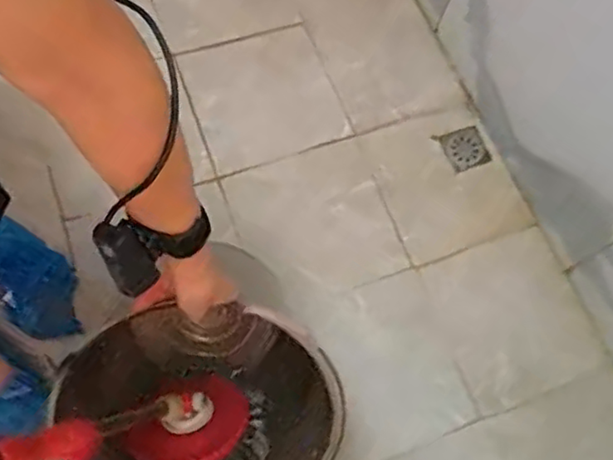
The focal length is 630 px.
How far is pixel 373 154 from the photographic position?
49.12 inches

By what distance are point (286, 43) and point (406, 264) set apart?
1.772ft

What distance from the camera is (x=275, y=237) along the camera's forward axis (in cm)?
119.8

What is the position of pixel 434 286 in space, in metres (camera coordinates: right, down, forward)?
(0.238, 0.104, 1.165)

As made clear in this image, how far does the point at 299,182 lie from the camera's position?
122.3cm

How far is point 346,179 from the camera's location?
1.222 metres

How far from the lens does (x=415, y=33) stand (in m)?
1.346

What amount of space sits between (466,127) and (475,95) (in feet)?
0.219

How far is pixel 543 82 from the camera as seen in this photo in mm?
1033

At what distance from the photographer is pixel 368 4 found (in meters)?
1.367

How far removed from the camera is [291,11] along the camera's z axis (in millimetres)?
1362

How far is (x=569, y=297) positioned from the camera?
3.743 ft

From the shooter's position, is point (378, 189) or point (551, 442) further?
point (378, 189)

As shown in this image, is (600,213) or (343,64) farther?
(343,64)

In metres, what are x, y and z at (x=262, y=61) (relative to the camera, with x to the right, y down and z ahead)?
(-0.094, -0.355, 1.328)

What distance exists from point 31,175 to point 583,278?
1.005m

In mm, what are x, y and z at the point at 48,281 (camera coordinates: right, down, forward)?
(-441, 87, 1076)

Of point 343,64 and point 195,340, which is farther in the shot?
point 343,64

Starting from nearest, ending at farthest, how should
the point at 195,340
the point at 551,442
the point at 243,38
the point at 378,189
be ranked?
the point at 195,340 < the point at 551,442 < the point at 378,189 < the point at 243,38

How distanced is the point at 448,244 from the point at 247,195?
0.394 metres

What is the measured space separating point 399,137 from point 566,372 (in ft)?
1.765

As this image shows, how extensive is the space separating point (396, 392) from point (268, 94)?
64.1 centimetres

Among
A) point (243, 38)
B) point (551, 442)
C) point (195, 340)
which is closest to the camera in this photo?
point (195, 340)
